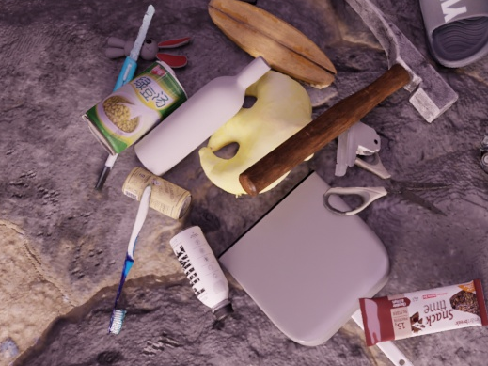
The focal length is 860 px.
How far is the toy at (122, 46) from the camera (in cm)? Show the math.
Opposite edges: (105, 43), (190, 43)
Physical span ≈ 11.3 cm
Apparent span = 190 − 105 = 85 px
Depth = focal length × physical span / apparent span = 860 × 11.3 / 85 = 114.3 cm
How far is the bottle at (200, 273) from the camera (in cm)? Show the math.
Opposite edges: (182, 230), (226, 316)
Physical span ≈ 11.8 cm
Apparent span = √((226 − 182)² + (316 − 230)²) = 97 px
Depth = focal length × physical span / apparent span = 860 × 11.8 / 97 = 104.6 cm
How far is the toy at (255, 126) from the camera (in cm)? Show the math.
Opposite edges: (298, 83), (211, 182)
Physical span ≈ 16.6 cm
Apparent span = √((298 − 211)² + (182 − 83)²) = 132 px
Depth = focal length × physical span / apparent span = 860 × 16.6 / 132 = 108.2 cm
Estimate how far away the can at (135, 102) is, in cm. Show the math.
Opposite edges: (96, 138), (177, 78)
Physical span ≈ 12.7 cm
Apparent span = √((177 − 96)² + (138 − 78)²) = 101 px
Depth = focal length × physical span / apparent span = 860 × 12.7 / 101 = 108.1 cm
